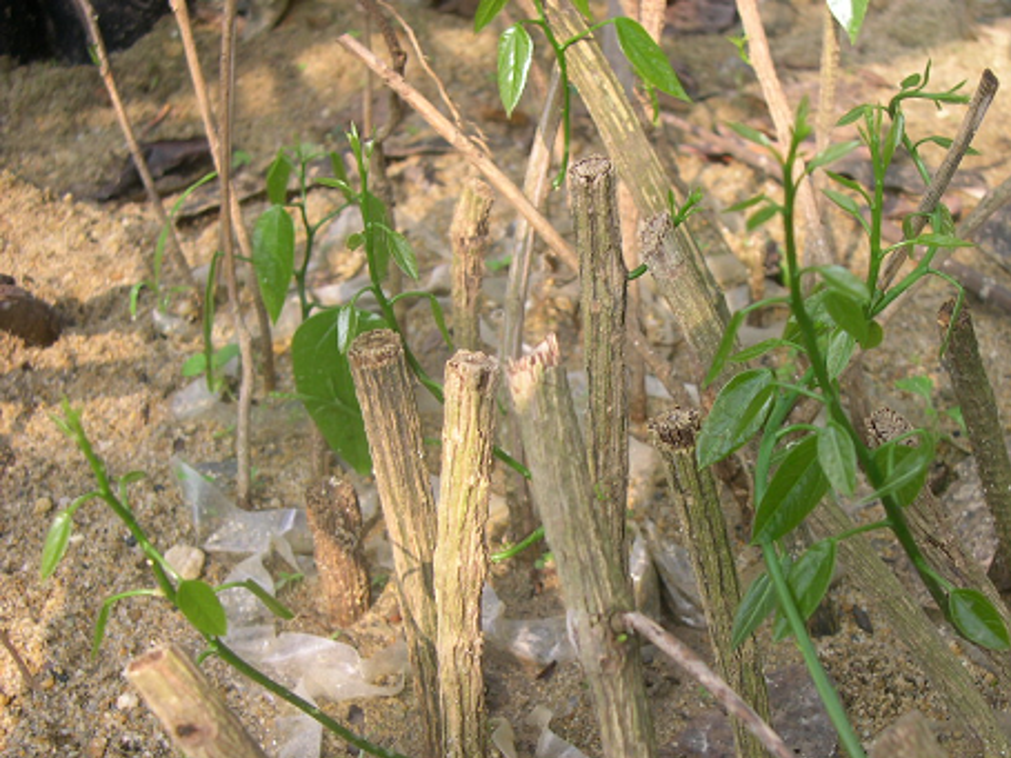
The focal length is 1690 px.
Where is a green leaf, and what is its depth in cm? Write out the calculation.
Pixel: (329, 387)
Edge pixels: (307, 318), (358, 472)
Apparent span = sqrt((358 - 307)^2 + (472 - 318)^2) = 162 px
True span: about 6.9 cm
Depth = focal length * true span / apparent span = 1690 * 6.9 / 162 = 72.0 cm
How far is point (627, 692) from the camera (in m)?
0.521
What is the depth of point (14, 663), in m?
0.730
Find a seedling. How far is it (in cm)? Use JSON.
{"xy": [183, 590], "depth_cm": 57.0}
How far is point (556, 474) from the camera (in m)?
0.514
